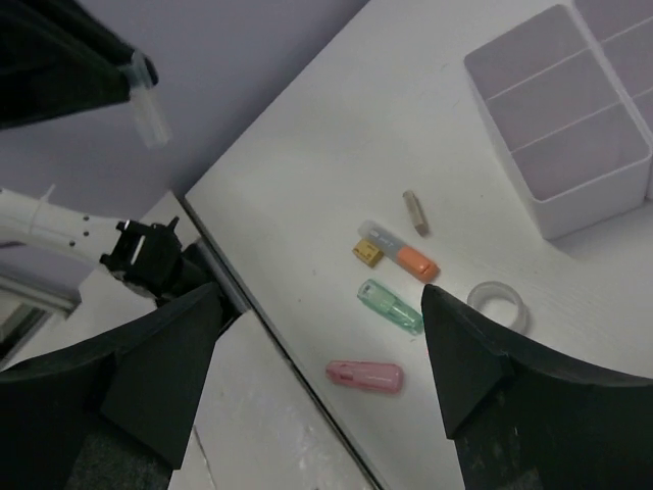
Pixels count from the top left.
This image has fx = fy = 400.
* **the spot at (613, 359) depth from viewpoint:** 32 cm
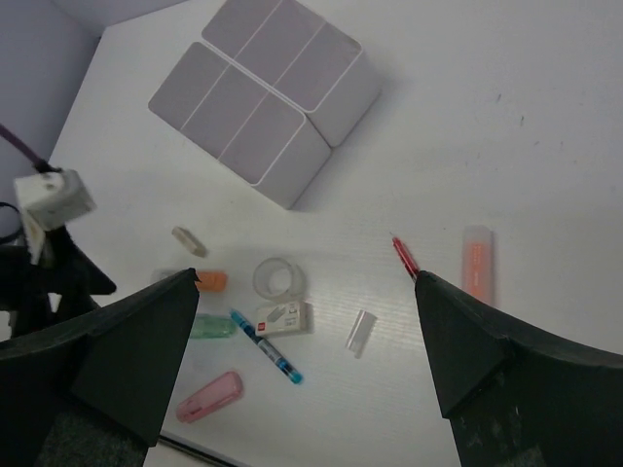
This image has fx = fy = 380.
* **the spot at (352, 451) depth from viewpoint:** 34 cm
